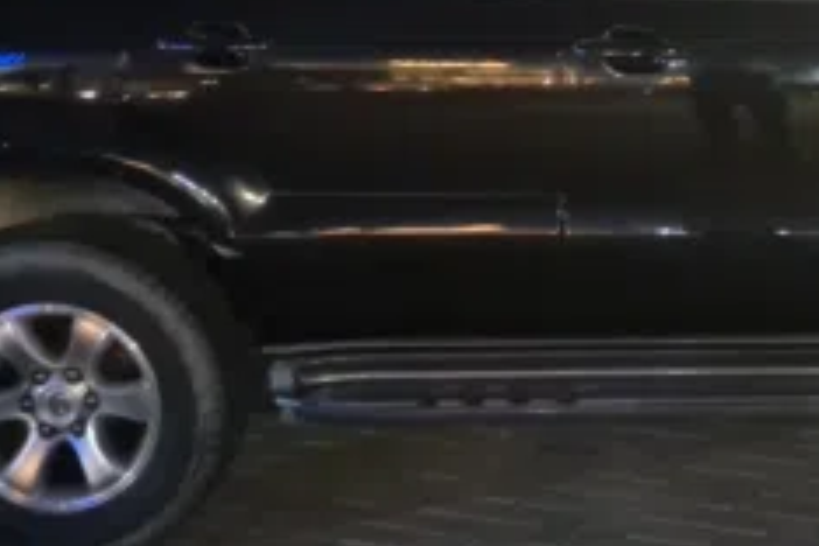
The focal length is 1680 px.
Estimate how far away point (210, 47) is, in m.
3.430
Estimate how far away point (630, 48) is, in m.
3.367
